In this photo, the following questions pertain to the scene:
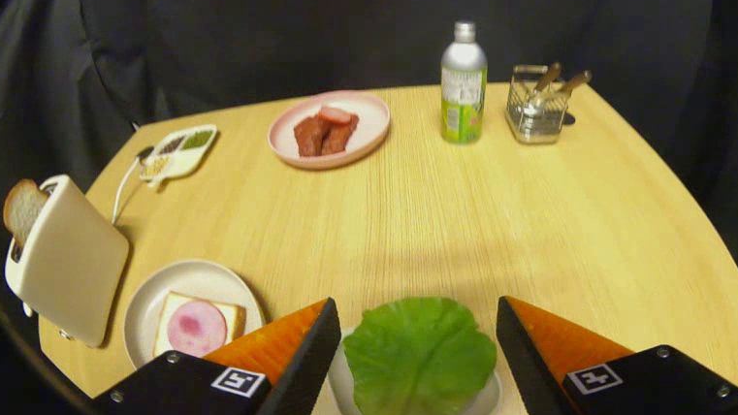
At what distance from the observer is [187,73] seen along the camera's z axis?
2.399ft

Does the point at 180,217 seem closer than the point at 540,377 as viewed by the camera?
No

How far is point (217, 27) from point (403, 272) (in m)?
0.76

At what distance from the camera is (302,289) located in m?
0.32

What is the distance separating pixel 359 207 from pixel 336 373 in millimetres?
222

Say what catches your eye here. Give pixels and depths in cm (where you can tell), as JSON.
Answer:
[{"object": "bread", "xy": [199, 326], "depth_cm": 26.9}, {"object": "toaster", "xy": [70, 272]}, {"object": "greens", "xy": [418, 362]}]

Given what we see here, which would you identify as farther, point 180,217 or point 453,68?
point 180,217

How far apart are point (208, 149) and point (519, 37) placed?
68.4 cm

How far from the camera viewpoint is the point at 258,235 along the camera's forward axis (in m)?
0.38

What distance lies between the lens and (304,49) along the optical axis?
629 millimetres

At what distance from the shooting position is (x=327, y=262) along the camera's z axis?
0.34m

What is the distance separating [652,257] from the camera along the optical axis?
0.803 ft

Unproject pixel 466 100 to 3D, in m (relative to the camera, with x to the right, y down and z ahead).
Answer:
(0.123, -0.157, 0.371)

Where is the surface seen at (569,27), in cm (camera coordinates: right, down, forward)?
(41.4, -43.5, 47.0)

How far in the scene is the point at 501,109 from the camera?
48.4 cm

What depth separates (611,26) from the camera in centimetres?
42.3

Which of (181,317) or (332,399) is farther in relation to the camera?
(181,317)

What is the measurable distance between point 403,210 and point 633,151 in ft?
1.22
